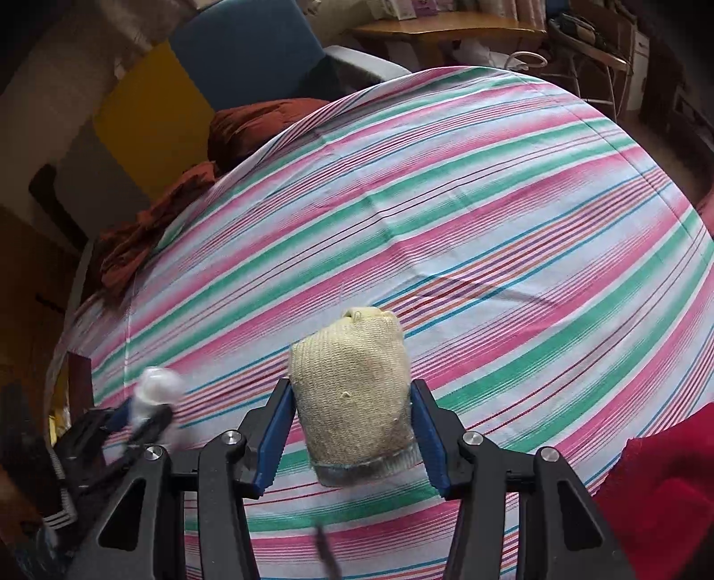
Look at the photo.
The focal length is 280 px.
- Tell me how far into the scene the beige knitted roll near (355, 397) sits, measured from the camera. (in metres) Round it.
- About 0.10 m.
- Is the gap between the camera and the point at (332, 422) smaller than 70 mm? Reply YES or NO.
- NO.
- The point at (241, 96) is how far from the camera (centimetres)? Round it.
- Approximately 59 cm.
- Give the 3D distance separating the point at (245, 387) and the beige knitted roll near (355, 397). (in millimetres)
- My estimate is 146 mm.
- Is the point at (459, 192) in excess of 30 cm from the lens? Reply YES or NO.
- NO.
